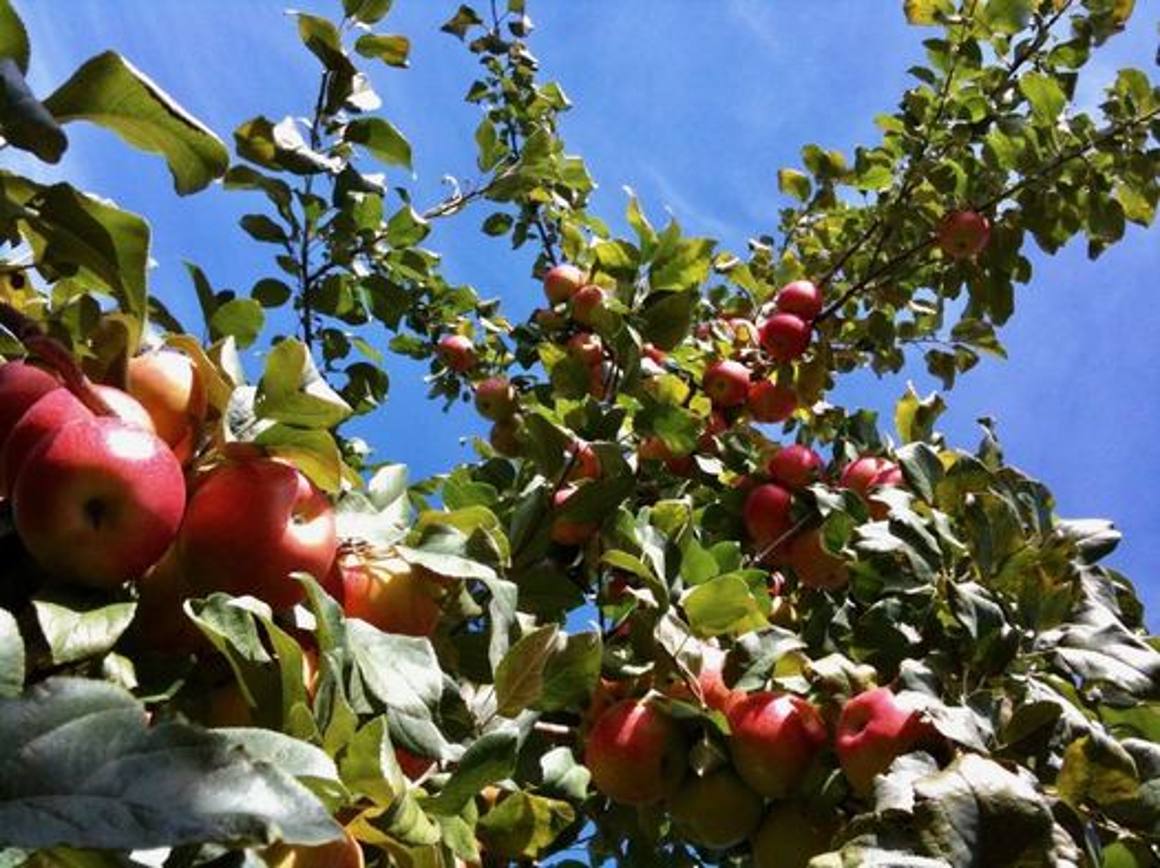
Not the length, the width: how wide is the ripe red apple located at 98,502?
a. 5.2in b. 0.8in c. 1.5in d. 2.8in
d

